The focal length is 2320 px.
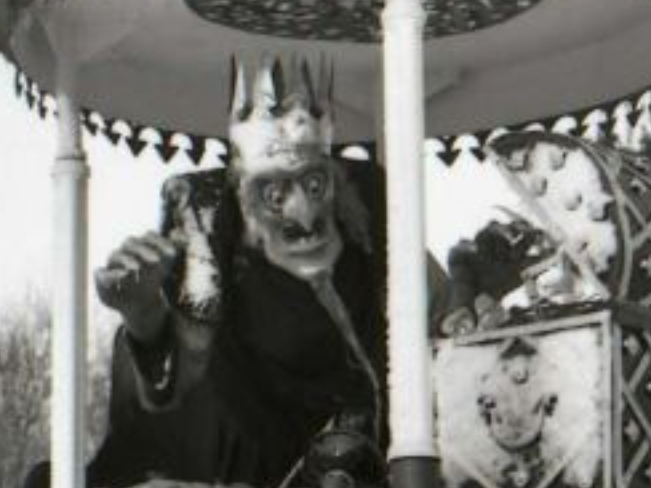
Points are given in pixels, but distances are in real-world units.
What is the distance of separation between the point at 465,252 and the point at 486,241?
8cm

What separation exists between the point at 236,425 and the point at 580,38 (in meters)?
1.88

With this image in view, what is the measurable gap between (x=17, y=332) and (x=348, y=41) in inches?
730

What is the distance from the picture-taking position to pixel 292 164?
760 cm

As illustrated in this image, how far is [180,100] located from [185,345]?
1.17 metres

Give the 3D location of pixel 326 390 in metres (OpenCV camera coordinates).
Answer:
(0.00, 0.50, 7.92)

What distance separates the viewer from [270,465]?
25.6ft

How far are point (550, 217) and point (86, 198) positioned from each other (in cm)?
218

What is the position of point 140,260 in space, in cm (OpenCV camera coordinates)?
(-59, 5, 743)

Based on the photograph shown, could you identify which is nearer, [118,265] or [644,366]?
[644,366]

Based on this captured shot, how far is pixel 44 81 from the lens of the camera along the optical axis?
315 inches

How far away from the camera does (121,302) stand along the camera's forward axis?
755 centimetres

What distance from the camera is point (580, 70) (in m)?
8.40

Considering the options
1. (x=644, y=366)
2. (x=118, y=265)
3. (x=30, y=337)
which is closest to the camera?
(x=644, y=366)

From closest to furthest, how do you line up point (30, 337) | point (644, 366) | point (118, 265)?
point (644, 366) → point (118, 265) → point (30, 337)

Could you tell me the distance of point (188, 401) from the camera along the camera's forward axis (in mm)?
7854

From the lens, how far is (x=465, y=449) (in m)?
6.42

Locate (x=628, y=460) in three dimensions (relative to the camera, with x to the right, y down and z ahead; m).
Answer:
(0.79, 0.57, 6.10)

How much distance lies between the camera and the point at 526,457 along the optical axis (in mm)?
6261

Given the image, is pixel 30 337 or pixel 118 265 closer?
pixel 118 265

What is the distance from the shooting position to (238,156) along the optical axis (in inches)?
304

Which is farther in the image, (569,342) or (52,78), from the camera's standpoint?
(52,78)

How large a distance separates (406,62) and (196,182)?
81.3 inches
